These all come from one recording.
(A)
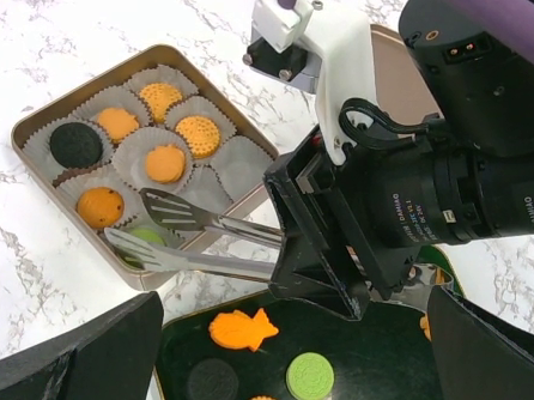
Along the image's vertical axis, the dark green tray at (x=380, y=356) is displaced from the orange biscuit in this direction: down.
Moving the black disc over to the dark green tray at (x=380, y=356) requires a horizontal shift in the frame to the right.
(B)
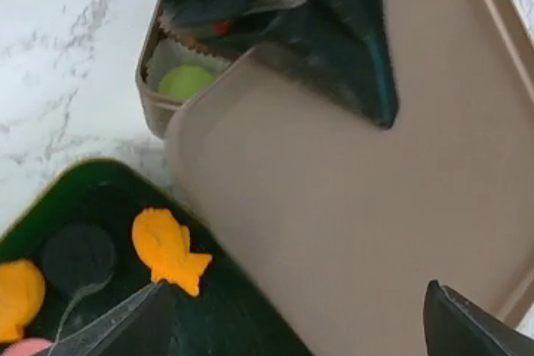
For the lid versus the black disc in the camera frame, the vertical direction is up.
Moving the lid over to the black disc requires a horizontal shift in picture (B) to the left.
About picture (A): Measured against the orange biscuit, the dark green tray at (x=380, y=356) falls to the right in the image.
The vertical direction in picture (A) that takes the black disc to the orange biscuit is up.
